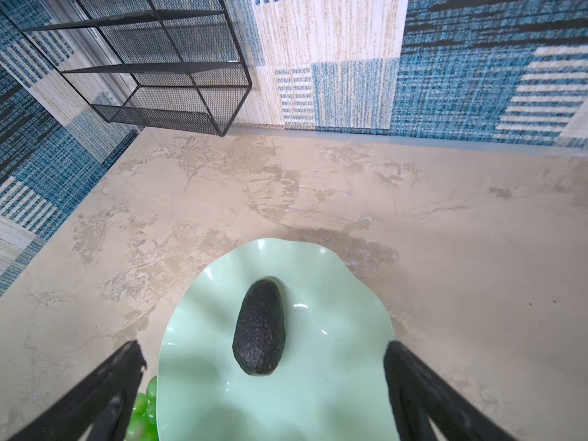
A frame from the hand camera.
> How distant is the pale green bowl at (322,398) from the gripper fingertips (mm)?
Roughly 207 millimeters
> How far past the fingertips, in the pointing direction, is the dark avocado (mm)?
Roughly 113 millimeters
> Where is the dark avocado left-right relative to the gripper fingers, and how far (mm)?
Left 3 millimeters
